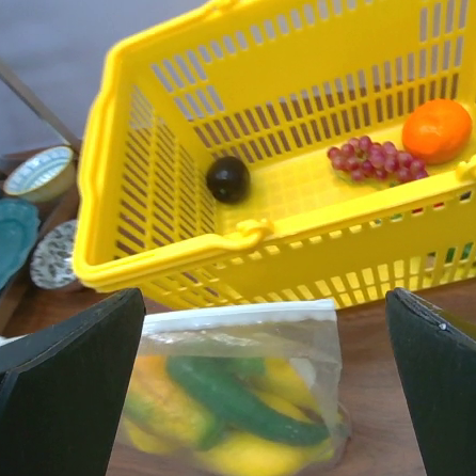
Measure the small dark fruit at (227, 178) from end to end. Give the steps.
Physical size ≈ 6.5 cm
Opposite edges: (227, 156), (227, 203)
Size in the image = 203 - 156 = 47 px
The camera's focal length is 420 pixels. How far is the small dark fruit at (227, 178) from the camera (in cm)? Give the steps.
Depth = focal length × physical size / size in the image = 420 × 6.5 / 47 = 58.1 cm
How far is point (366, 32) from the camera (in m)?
0.483
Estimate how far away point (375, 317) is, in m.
0.474
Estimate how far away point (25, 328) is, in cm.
63.3
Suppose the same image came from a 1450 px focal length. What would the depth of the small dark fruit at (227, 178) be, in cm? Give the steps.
Depth = focal length × physical size / size in the image = 1450 × 6.5 / 47 = 200.5 cm
